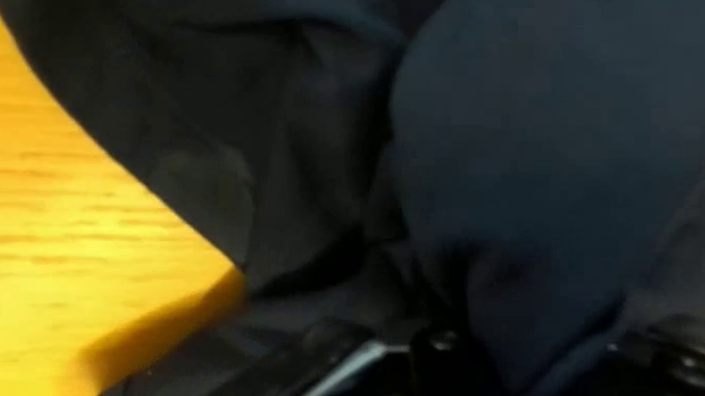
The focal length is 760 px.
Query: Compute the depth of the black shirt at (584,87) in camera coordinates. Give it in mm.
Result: Close to 144 millimetres.
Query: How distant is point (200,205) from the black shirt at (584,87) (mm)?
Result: Around 86 millimetres, point to point.
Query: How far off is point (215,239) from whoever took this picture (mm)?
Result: Looks like 177 millimetres.
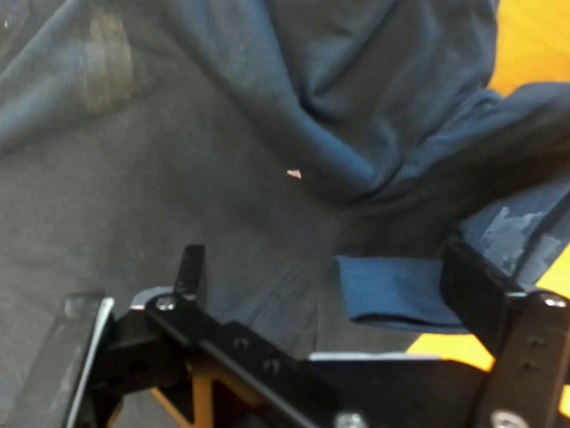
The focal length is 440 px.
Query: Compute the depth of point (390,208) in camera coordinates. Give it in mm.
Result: Close to 191 millimetres.
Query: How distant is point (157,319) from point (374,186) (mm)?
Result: Around 113 millimetres, point to point.
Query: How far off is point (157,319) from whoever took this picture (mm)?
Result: Looks like 103 millimetres.
